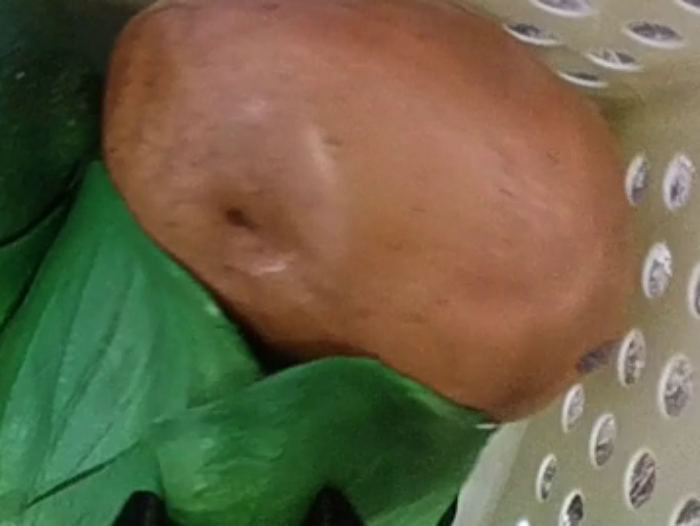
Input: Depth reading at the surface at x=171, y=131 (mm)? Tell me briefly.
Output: Roughly 87 millimeters from the viewpoint.
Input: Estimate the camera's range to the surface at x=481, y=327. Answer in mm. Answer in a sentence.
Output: That's 90 millimeters.
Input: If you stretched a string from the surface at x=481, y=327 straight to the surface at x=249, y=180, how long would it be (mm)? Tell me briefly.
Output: About 37 millimeters, straight-line.
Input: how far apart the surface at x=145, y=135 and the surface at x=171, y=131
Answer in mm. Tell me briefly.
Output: approx 5 millimeters
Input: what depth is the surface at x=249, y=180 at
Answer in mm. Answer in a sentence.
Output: The depth is 86 millimeters.
